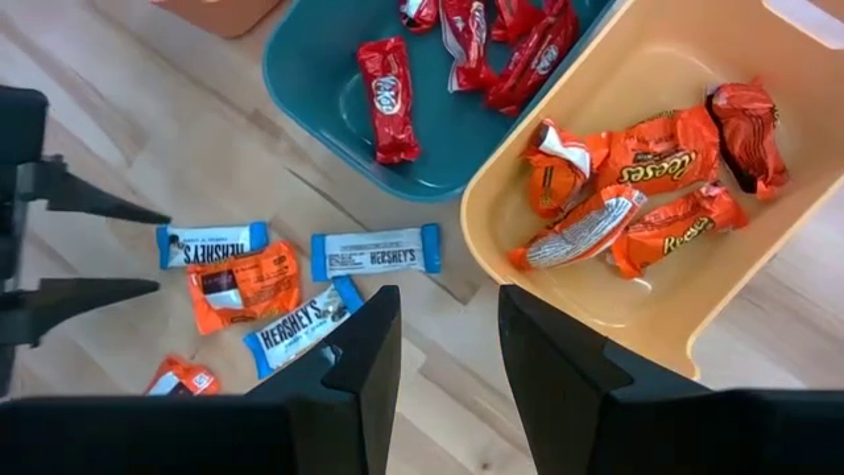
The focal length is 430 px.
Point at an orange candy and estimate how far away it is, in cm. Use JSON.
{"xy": [704, 211], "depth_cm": 24.6}
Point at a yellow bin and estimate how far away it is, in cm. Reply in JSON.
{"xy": [675, 46], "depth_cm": 26.7}
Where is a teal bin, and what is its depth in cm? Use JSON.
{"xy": [311, 73], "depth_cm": 27.8}
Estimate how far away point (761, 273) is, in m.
0.261
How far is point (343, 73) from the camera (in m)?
0.302
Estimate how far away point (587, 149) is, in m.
0.247
